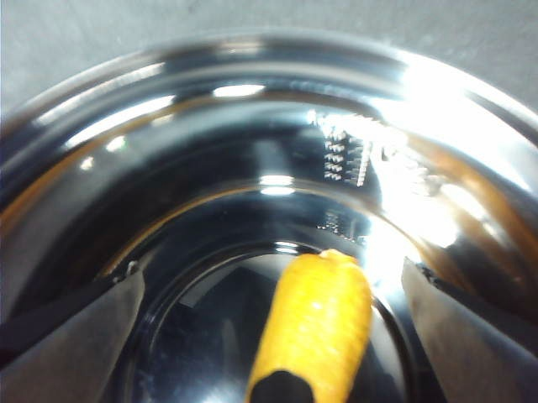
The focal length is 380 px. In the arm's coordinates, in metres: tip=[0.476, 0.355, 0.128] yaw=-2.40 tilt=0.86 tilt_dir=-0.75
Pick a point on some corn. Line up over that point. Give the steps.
Corn: pixel (313, 322)
Going straight down, the gripper lands at: (279, 288)
Gap right in the image ≈ 0.013 m
Gap up in the image ≈ -0.014 m
Image right, in the arm's axes = (cos(yaw), sin(yaw)) = (cos(-2.40), sin(-2.40)) = (-0.737, -0.675)
Image up, in the arm's axes = (-sin(yaw), cos(yaw)) = (0.675, -0.737)
Move = gap right × image right + gap up × image up = 0.013 × (-0.737, -0.675) + (-0.014) × (0.675, -0.737) = (-0.019, 0.002) m
New position = tip + move = (0.476, 0.355) + (-0.019, 0.002) = (0.457, 0.357) m
Distance to move = √((-0.019)² + 0.002²) = 0.019 m
Already lined up (within 0.02 m)? 0.019 < 0.02, so yes
